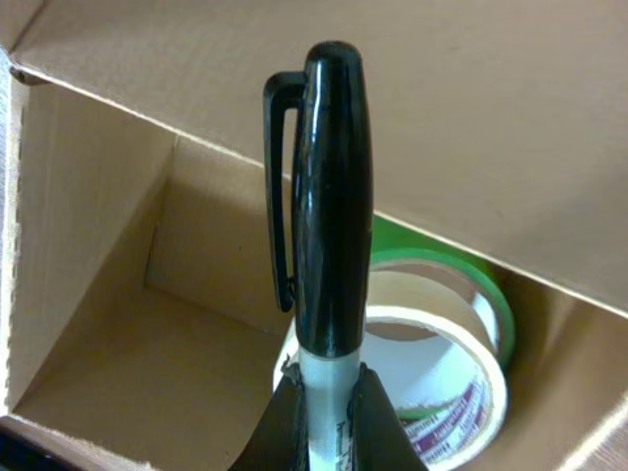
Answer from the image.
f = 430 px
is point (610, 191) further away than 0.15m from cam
No
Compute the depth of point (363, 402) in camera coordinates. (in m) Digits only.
0.076
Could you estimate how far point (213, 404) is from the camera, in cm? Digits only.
20.0
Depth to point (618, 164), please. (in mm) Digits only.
117
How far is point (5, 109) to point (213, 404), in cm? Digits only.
18.5
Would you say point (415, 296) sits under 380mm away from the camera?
Yes
